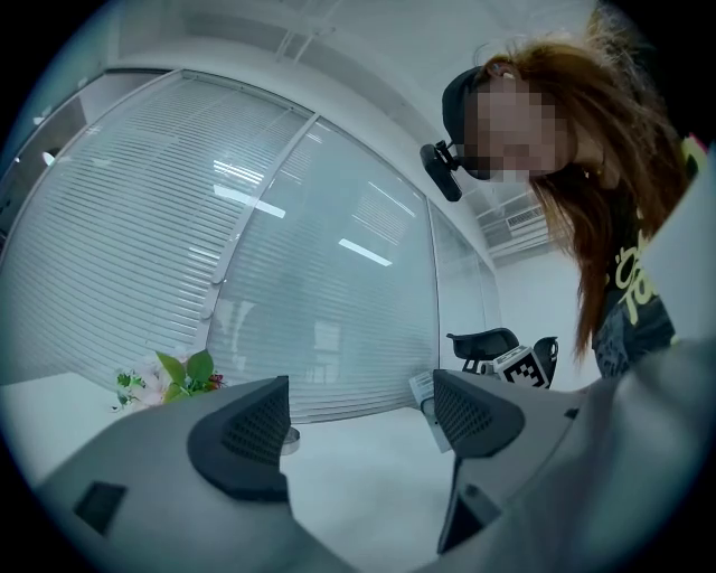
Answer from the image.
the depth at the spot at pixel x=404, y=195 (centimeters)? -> 111.4 cm.
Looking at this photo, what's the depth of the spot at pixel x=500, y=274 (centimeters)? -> 247.9 cm.
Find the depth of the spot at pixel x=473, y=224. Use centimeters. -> 225.0 cm.
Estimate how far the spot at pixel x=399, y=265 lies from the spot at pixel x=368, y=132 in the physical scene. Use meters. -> 1.136 m.
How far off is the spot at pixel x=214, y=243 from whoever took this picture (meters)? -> 0.395 m.
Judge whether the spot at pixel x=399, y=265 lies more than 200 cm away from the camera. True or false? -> False.
